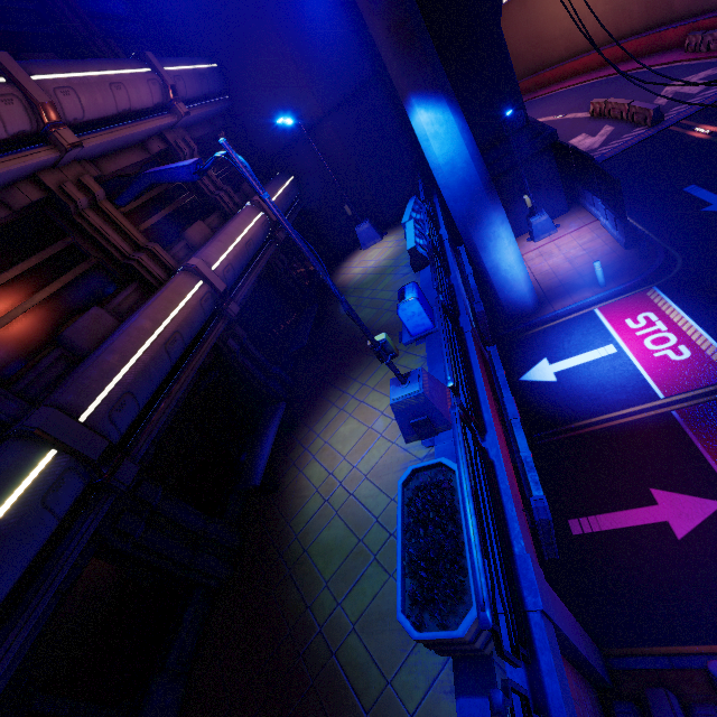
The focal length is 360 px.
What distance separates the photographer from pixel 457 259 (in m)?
12.4

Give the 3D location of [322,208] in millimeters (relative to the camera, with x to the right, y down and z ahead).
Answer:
(-1757, -7216, 17297)

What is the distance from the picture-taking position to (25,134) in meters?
6.84

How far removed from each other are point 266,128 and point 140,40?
478 centimetres

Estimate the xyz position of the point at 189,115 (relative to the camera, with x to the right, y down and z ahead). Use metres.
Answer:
(-5.54, -7.97, 11.78)

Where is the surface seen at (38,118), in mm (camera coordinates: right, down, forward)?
(-6151, -4621, 6895)

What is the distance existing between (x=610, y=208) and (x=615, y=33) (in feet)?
82.7

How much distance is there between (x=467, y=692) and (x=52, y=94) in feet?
40.0

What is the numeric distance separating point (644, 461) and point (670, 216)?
10.7 m

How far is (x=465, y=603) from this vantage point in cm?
411

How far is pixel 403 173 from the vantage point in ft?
56.3

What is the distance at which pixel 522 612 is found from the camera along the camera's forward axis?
4.07 meters

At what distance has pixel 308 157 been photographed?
1591cm

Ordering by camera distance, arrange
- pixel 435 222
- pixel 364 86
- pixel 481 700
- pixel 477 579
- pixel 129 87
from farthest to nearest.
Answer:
1. pixel 364 86
2. pixel 435 222
3. pixel 129 87
4. pixel 481 700
5. pixel 477 579

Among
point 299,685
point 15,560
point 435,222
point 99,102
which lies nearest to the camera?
point 15,560

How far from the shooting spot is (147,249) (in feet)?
28.9

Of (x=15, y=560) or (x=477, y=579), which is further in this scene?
(x=15, y=560)

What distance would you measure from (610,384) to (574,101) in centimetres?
2877

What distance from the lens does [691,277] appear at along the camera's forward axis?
11.5m

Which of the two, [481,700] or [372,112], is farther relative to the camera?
[372,112]

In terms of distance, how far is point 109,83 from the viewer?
865cm

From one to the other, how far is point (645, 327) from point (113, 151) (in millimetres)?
16128

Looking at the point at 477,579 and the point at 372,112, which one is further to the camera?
the point at 372,112
